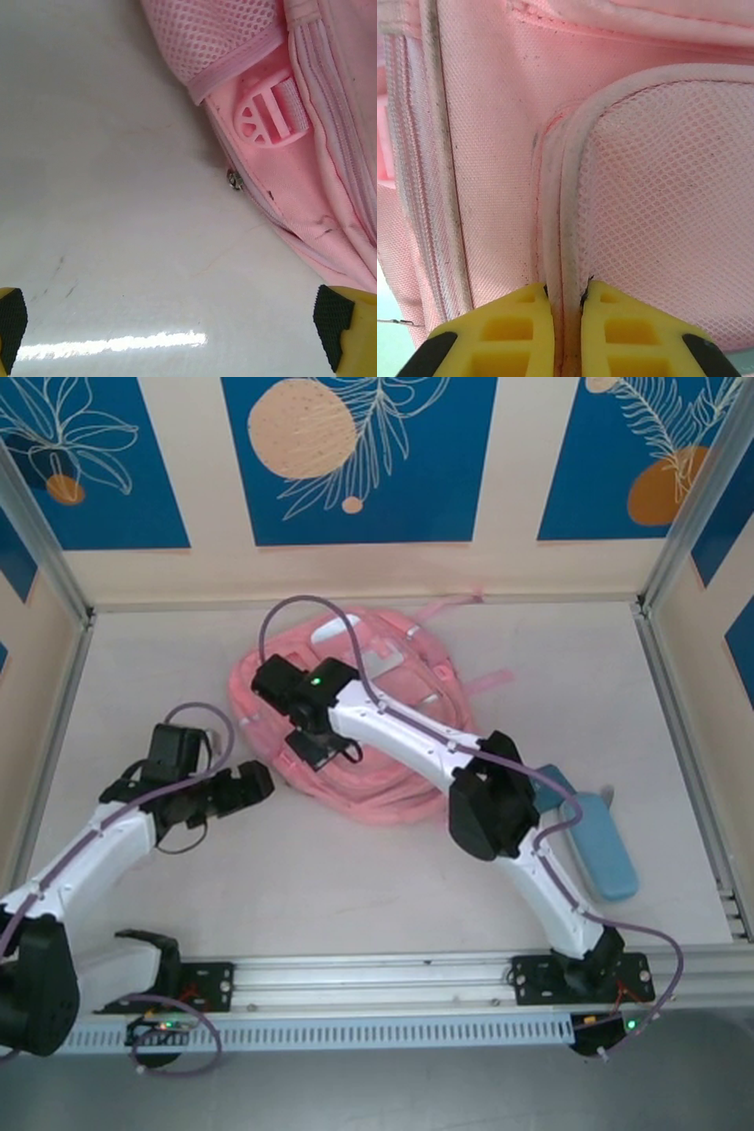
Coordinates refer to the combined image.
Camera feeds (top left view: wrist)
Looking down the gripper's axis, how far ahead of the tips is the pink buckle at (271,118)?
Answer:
0.080 m.
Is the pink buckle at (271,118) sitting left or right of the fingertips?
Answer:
Right.
